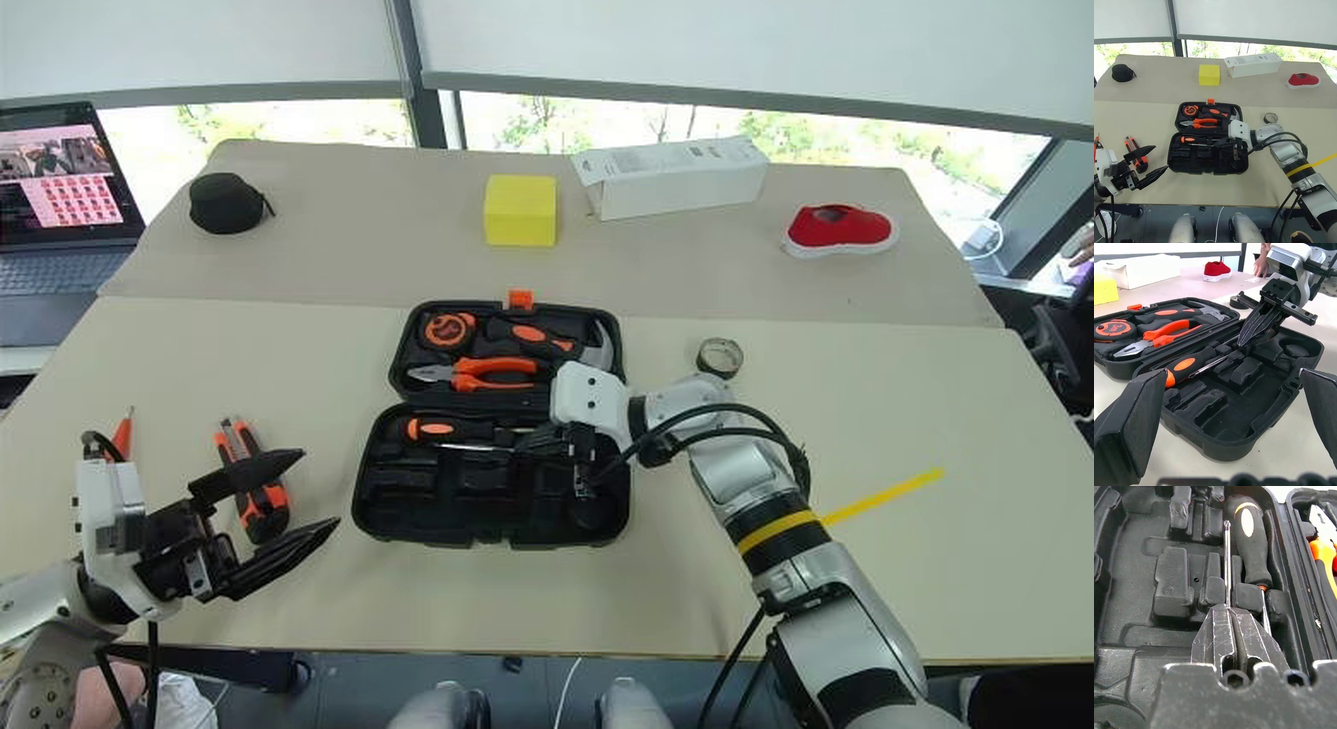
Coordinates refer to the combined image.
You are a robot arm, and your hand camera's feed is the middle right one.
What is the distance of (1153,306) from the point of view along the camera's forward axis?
361mm

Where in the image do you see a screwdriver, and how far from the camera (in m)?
(1189, 366), 0.225 m

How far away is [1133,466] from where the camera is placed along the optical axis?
6.6 centimetres

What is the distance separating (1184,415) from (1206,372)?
0.253 ft

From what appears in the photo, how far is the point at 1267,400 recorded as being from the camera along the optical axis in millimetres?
210

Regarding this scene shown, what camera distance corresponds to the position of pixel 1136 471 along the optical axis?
0.068m

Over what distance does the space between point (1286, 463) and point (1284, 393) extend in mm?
64

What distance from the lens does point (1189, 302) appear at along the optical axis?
413 millimetres

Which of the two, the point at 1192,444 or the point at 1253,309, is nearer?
the point at 1192,444

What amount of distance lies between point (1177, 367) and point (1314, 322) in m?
0.173

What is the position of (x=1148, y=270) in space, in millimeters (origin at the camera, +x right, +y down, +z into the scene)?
(-197, -277, 584)

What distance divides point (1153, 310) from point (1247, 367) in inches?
8.49

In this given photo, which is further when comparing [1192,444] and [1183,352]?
[1183,352]

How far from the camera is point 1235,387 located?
0.721 ft

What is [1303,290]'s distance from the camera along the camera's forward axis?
265 mm

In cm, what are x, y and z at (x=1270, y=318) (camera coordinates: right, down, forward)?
(7.3, -6.1, 26.4)

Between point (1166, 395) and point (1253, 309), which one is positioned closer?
point (1166, 395)

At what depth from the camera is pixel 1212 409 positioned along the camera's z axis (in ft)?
0.617
